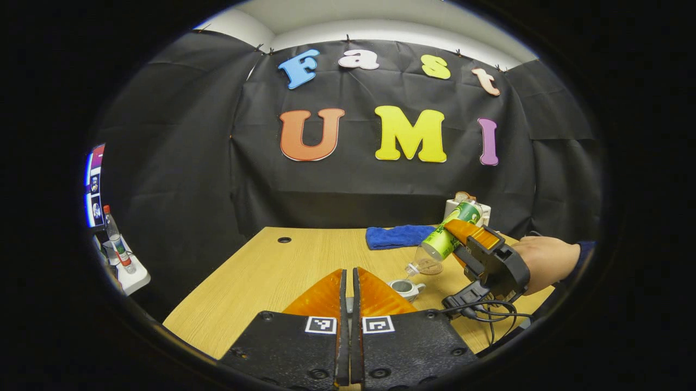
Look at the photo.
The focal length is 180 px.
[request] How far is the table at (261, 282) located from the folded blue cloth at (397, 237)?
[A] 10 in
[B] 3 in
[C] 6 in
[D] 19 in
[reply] [D] 19 in
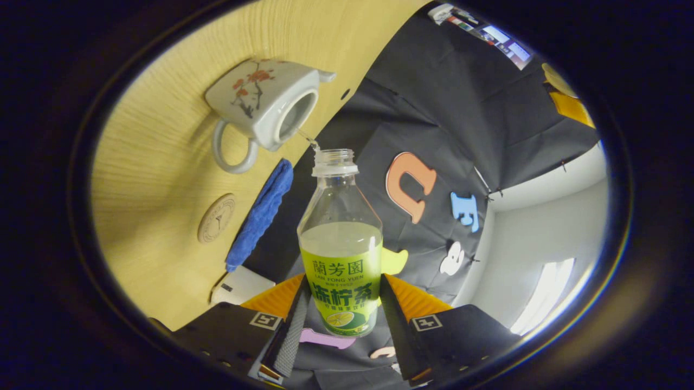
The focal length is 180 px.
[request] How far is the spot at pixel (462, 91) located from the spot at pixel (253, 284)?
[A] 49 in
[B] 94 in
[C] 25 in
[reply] [A] 49 in
